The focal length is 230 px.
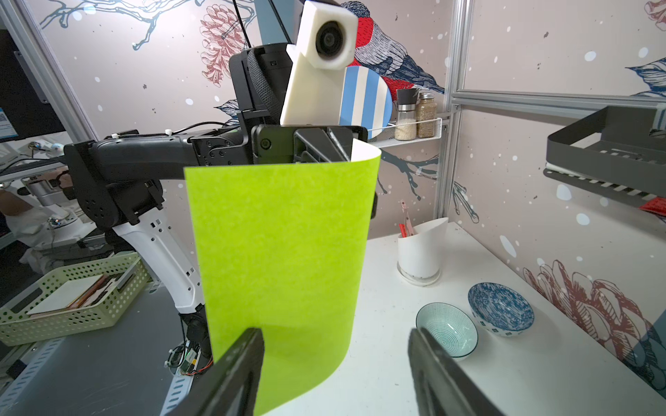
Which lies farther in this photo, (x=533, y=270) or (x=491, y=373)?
(x=533, y=270)

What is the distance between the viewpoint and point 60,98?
0.536 metres

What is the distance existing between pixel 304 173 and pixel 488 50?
2.537ft

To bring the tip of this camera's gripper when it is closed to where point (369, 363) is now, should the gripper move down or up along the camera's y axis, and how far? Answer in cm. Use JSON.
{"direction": "down", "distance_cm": 25.2}

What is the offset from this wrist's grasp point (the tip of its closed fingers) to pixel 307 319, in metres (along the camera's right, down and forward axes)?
(-0.012, -0.005, 0.005)

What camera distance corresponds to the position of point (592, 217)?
472 mm

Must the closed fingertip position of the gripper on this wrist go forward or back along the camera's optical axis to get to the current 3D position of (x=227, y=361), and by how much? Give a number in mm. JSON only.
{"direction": "back", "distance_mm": 22}

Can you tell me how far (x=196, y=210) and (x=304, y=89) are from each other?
0.420ft

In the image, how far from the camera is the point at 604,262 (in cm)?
46.5

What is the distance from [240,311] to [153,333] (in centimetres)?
70.6

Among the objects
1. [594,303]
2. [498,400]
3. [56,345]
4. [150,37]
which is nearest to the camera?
[498,400]

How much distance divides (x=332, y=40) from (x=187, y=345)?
601 mm

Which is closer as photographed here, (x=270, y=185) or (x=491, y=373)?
(x=270, y=185)

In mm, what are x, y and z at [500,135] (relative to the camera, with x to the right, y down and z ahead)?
(452, -178, 635)

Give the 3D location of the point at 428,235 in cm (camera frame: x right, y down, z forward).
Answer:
(22.7, 6.6, 55.9)

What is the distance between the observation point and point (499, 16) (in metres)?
0.573

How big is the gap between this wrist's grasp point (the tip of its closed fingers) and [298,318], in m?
0.017

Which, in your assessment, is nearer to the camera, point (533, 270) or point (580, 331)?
point (580, 331)

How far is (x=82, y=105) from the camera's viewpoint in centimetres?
57.1

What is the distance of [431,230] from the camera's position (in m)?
0.553

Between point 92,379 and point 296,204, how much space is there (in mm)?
755

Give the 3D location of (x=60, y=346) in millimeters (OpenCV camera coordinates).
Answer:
(-688, 331, 588)

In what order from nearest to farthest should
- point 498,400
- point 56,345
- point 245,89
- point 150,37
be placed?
point 245,89
point 498,400
point 150,37
point 56,345

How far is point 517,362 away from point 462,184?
509 mm

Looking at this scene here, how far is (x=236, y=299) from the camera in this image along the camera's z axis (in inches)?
3.45

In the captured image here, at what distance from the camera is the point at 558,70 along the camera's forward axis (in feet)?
1.573

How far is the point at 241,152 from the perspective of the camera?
260mm
